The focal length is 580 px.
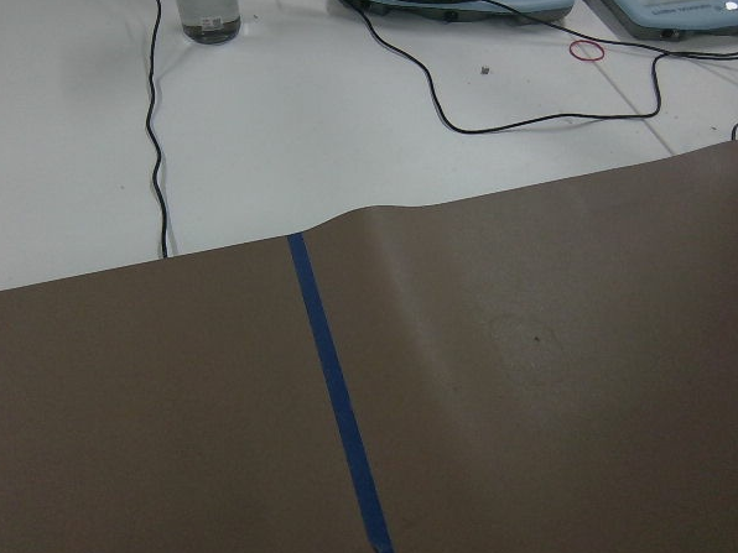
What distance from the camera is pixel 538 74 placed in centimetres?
66.7

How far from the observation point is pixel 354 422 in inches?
12.01

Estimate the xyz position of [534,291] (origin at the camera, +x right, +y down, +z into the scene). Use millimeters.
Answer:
(103, 9, 359)

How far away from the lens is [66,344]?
0.327m

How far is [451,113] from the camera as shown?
62.3cm

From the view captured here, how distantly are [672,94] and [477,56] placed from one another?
0.733ft

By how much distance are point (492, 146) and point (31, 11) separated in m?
0.592

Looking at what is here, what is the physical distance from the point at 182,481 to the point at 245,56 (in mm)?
530

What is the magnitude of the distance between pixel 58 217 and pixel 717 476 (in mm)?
534

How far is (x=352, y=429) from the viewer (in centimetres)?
30.3

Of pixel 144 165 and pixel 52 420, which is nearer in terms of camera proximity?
pixel 52 420

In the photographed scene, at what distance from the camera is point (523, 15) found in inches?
27.62

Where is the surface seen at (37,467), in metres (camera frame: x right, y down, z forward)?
(-0.167, 0.096, 0.286)

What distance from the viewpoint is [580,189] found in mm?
412

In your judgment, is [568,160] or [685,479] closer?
[685,479]

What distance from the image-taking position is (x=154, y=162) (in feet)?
1.851

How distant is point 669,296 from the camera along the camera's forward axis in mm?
360

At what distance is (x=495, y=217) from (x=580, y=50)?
0.418 m

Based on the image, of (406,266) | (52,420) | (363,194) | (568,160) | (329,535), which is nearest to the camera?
(329,535)

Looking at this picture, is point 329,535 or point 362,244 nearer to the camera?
point 329,535

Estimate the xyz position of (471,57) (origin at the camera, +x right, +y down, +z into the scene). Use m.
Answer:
(0.120, -0.258, 0.683)

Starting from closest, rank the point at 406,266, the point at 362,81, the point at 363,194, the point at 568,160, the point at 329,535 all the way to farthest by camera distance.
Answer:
the point at 329,535 < the point at 406,266 < the point at 363,194 < the point at 568,160 < the point at 362,81

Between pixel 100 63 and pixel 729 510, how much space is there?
2.319 feet
